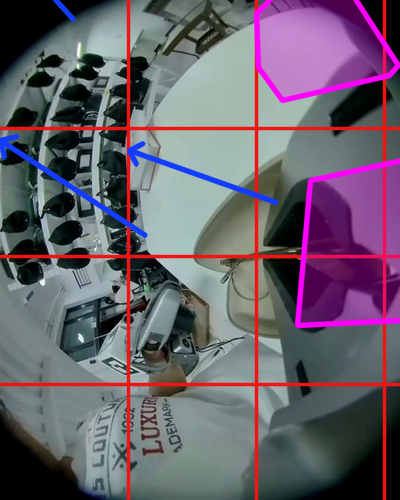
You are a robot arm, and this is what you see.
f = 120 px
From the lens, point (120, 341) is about 5.5 inches away.
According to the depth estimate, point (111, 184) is 25.9 inches from the camera.
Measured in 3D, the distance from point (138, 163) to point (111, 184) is 24.9 inches.
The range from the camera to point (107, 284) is 181.9 inches.
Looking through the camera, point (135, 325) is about 6.5 inches away.
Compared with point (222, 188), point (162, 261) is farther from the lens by 11.7 inches.
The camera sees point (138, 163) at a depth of 11.2 inches.
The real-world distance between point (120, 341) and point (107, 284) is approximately 258.0 inches.
